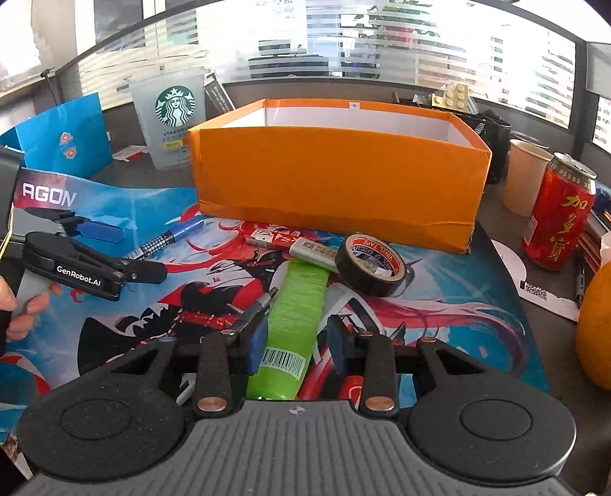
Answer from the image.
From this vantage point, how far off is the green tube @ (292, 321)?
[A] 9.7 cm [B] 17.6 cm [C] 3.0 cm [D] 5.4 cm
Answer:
B
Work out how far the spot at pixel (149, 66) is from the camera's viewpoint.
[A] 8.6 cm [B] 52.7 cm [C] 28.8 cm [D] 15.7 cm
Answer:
B
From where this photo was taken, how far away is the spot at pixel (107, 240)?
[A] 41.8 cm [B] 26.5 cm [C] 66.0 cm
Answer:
B
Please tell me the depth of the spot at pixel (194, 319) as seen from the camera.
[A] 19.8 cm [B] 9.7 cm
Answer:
A
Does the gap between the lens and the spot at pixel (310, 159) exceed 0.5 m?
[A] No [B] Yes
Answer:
A
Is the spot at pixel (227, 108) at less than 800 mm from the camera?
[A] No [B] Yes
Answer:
B
